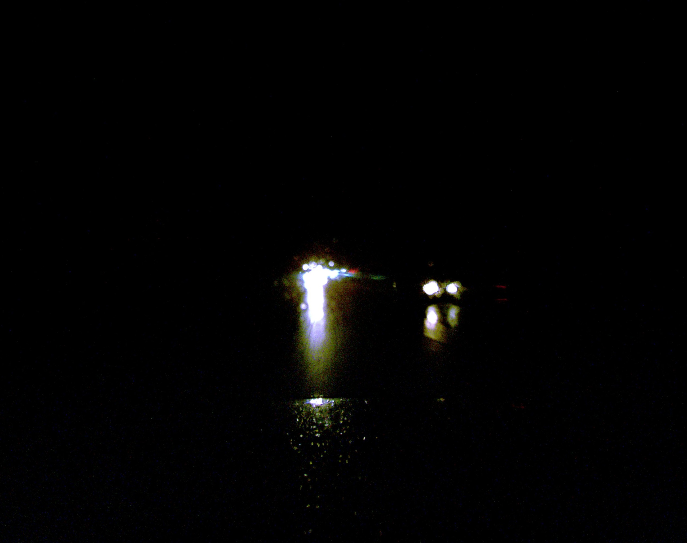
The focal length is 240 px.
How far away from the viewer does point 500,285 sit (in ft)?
55.3

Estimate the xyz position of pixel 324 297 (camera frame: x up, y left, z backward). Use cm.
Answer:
(-146, 127, -1510)

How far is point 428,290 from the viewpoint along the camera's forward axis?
1352 centimetres

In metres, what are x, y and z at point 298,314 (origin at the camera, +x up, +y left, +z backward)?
(-1.63, 1.84, -9.68)

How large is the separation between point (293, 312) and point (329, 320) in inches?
102

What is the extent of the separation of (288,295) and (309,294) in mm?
1514

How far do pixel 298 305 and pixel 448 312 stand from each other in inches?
277

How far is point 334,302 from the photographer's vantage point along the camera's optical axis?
12.9 m

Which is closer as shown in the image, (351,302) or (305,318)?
(305,318)

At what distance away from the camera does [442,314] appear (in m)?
9.08

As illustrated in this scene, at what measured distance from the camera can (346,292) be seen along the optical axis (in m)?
18.2

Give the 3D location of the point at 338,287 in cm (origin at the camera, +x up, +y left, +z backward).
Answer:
(-126, 57, -2346)

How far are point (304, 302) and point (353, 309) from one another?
3921mm

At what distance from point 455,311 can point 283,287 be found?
16102 millimetres

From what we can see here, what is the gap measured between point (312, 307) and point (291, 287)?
38.6 ft

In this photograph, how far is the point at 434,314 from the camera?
9.18 meters

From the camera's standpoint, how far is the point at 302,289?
21429 mm

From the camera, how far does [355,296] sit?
15314 mm

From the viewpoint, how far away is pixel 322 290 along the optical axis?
19.6 m
